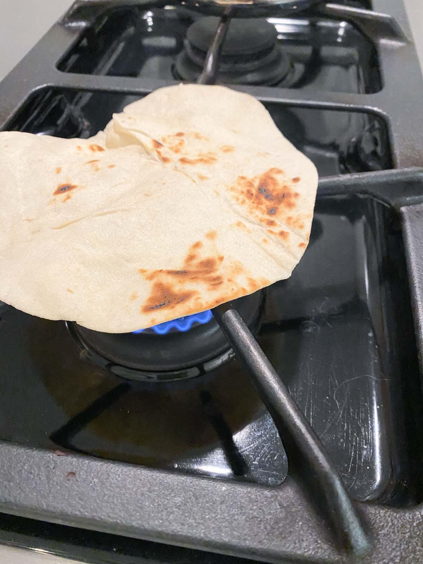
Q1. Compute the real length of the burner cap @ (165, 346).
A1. 0.09 meters

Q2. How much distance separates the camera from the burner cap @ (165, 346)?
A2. 0.30 meters

